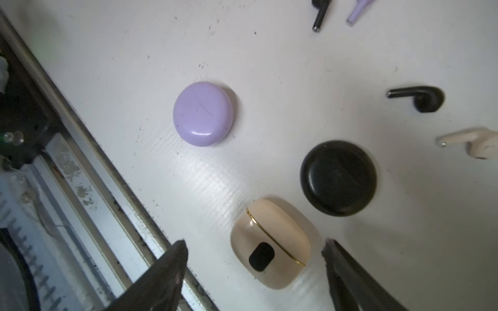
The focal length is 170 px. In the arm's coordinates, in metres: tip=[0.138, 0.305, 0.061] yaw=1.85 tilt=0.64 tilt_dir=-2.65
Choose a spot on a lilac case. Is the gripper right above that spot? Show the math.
Lilac case: at (203, 113)
Going straight down, the gripper lands at: (258, 236)
Offset right in the picture: about -0.042 m
Offset up in the picture: about 0.083 m
Picture right, in the arm's axes = (cos(yaw), sin(yaw)) = (cos(1.85), sin(1.85)) = (-0.276, 0.961)
Picture up, in the arm's axes = (-sin(yaw), cos(yaw)) = (-0.961, -0.276)
Move = offset right * picture right + offset up * picture up = -0.042 * (-0.276, 0.961) + 0.083 * (-0.961, -0.276) = (-0.068, -0.063) m
Target = tip + move = (0.138, 0.305) + (-0.068, -0.063) = (0.070, 0.242) m
Distance to move = sqrt((-0.068)^2 + (-0.063)^2) = 0.093 m
Lined up (within 0.02 m)? 0.093 >= 0.02, so no
